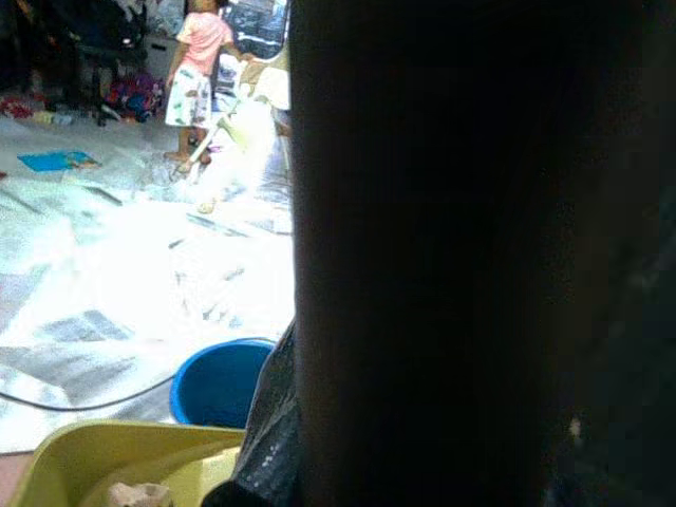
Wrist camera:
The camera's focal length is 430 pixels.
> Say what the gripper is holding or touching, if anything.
No gripper can be clearly made out, so it isn't possible to tell whether it is holding or touching anything.
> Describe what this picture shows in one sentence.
A large dark upright shape blocks the right side of the view, while on the left a child in a pink top stands in a brightly lit, cluttered space, with a blue round container and a yellow tub in the foreground.
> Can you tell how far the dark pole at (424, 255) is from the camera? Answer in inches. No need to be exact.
2 in from the camera.
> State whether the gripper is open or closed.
Can't tell; no gripper is clearly visible.
